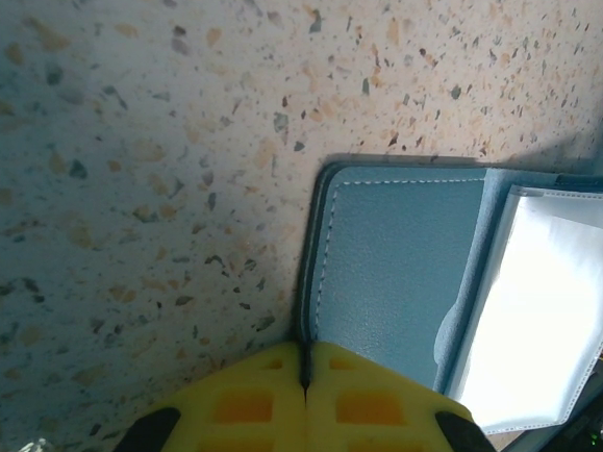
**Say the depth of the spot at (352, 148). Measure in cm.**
8.3 cm

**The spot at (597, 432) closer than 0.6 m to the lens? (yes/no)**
yes

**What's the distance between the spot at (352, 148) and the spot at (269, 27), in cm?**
3.0 cm

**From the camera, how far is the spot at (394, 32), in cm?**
7.9 cm

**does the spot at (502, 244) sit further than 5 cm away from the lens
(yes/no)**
yes

